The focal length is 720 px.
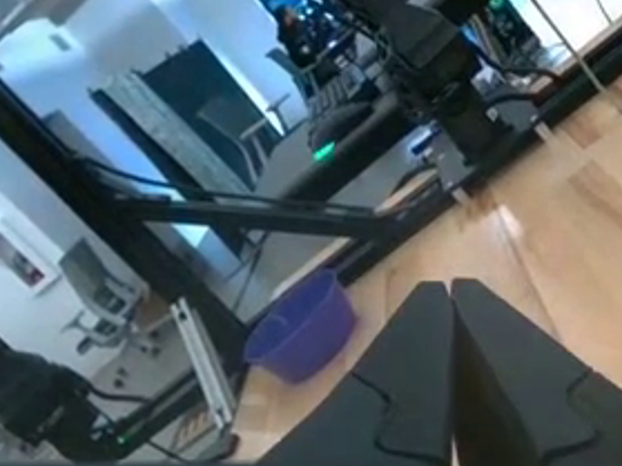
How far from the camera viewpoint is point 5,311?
460.2cm

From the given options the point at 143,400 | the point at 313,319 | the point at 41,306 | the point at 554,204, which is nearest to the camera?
the point at 554,204

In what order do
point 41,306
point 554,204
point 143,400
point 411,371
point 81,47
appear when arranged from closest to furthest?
point 411,371, point 554,204, point 143,400, point 81,47, point 41,306

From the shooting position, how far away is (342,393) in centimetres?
7.1

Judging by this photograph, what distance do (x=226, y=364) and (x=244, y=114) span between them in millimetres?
3891

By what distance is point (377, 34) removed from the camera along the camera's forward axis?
715mm

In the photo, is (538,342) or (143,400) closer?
(538,342)

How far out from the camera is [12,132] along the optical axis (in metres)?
0.775

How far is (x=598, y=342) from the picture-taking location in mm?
412

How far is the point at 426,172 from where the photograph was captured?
2.864 ft

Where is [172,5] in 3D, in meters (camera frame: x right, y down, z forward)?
(-0.820, -1.370, 4.386)

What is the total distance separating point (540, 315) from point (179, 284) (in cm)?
46.2

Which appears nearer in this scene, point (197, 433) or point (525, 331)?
point (525, 331)

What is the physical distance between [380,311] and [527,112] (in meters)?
0.255

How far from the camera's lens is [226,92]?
4.550 meters

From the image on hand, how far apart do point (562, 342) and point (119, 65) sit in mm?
4255

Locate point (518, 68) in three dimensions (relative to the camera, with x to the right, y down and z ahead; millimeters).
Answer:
(237, -188, 800)

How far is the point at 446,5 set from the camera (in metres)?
0.970

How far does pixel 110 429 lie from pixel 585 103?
677mm

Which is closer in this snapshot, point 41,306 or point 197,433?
point 197,433

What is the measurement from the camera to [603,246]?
1.593ft

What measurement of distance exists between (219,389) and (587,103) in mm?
479

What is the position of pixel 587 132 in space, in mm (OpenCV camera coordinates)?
(257, -93, 649)
